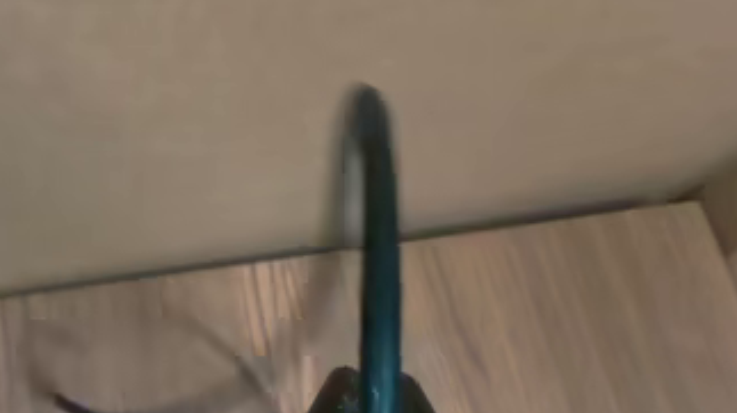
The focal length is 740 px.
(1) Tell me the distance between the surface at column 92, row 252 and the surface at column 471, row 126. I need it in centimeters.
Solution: 23.9 cm
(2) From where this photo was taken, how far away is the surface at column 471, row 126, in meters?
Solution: 0.426 m
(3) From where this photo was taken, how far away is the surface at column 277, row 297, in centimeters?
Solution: 52.0 cm
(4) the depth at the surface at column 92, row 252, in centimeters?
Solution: 45.4 cm
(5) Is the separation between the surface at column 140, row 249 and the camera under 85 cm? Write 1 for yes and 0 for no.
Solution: 1
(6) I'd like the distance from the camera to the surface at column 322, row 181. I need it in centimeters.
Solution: 44.5 cm
